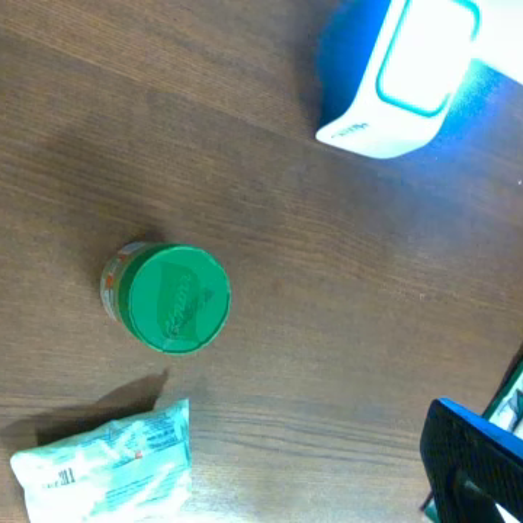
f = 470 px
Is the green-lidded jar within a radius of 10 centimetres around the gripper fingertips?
no
